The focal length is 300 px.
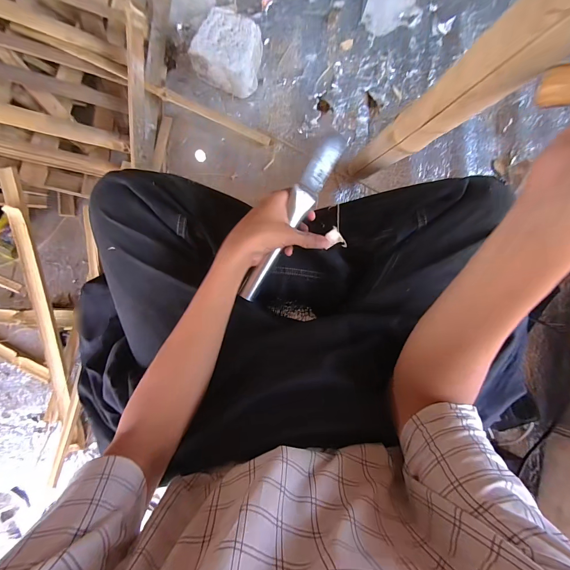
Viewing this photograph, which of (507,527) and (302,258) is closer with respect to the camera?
(507,527)

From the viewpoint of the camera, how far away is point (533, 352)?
20.86 inches

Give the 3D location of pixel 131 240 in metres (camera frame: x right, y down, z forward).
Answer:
(-0.203, -0.059, 0.401)

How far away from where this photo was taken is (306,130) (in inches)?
25.15

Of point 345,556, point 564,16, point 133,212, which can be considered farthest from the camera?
point 133,212

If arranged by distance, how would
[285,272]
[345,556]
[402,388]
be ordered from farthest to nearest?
1. [285,272]
2. [402,388]
3. [345,556]

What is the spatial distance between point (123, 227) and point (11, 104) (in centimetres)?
43.5

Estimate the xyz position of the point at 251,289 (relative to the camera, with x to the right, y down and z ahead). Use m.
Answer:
(-0.050, 0.006, 0.445)

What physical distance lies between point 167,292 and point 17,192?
1.288ft

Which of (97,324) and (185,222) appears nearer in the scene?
(185,222)

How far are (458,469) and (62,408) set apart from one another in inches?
24.67

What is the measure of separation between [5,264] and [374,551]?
81.4 centimetres

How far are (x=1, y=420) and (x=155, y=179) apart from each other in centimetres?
56.6

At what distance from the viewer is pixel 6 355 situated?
592 millimetres

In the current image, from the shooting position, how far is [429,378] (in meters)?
0.320

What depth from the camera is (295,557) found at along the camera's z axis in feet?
0.744

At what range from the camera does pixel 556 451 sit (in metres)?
0.441

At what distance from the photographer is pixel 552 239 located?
7.64 inches

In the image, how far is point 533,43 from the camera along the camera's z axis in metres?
0.188

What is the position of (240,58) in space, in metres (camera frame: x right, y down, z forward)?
(-0.087, -0.441, 0.591)

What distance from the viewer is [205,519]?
248 mm

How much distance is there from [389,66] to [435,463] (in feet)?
2.383

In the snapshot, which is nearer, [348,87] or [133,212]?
[133,212]
